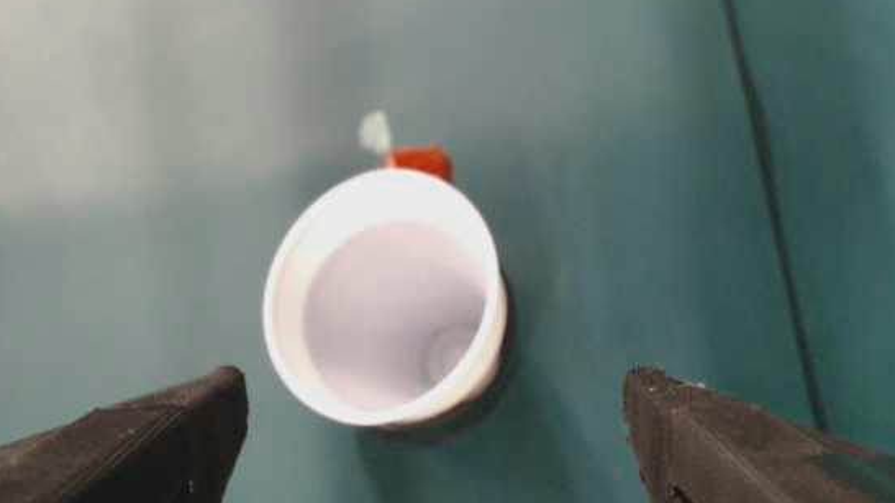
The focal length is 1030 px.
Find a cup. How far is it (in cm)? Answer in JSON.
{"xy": [384, 299], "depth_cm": 36.5}
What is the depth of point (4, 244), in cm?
41.9
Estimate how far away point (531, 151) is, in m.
0.420
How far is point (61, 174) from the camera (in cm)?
42.5
